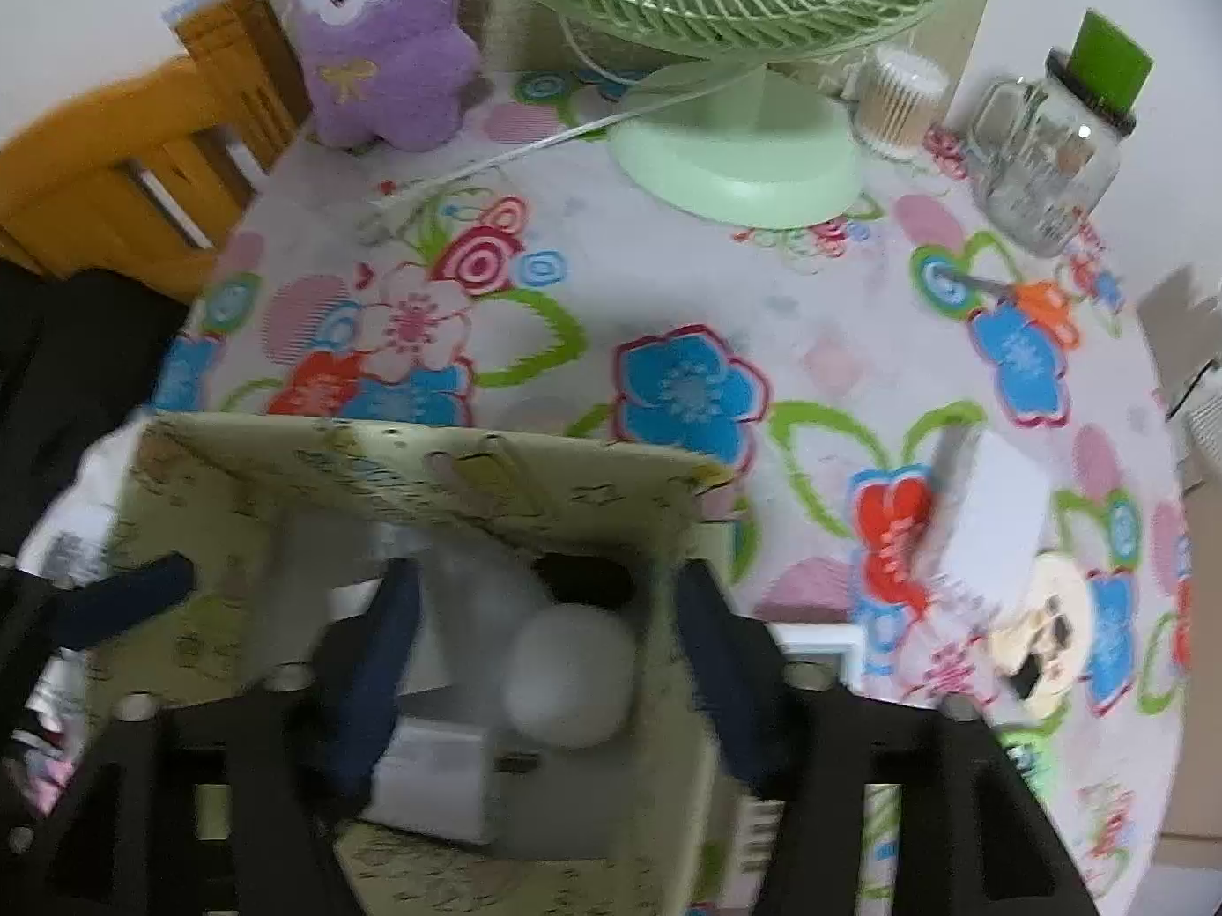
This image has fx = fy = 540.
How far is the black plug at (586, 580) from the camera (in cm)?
20.6
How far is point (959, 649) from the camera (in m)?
0.18
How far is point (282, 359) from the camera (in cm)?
28.4
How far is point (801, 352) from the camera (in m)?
0.25
